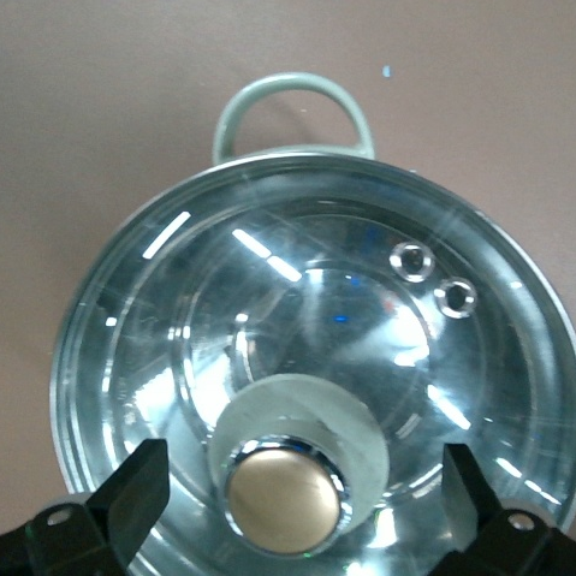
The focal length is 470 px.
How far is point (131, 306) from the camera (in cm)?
21.8
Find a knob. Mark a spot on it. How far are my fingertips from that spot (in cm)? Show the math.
Where the fingertips would meet: at (306, 468), depth: about 16.4 cm
Knob: at (286, 502), depth: about 14.4 cm
Ahead = object depth - fingertip depth = 14.4 - 16.4 = -2.0 cm
Right of the fingertips: about -0.5 cm
Down from the fingertips: about 0.3 cm
Total distance = sqrt(ahead^2 + right^2 + down^2) = sqrt((-2.0)^2 + (-0.5)^2 + 0.3^2) = 2.1 cm
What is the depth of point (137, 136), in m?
0.328
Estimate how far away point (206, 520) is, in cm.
24.3
